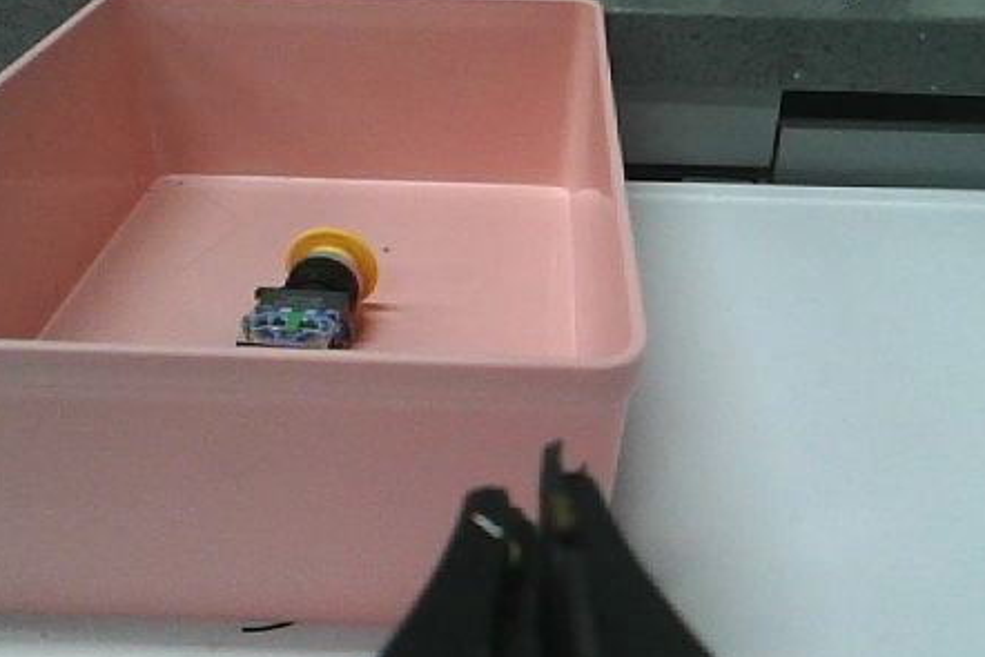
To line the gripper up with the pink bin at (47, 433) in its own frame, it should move 122 millimetres left and 66 millimetres down.
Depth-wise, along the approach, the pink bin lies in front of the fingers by 148 millimetres.
